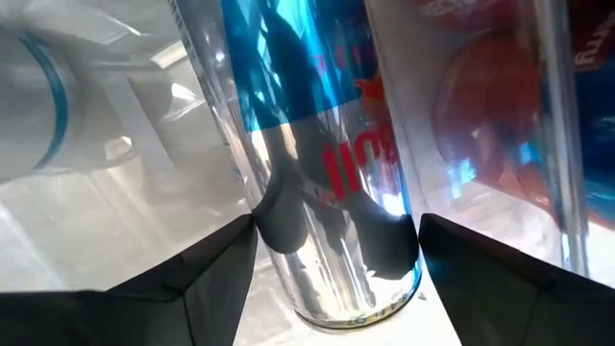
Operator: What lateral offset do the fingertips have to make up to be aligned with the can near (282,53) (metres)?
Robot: 0.017 m left
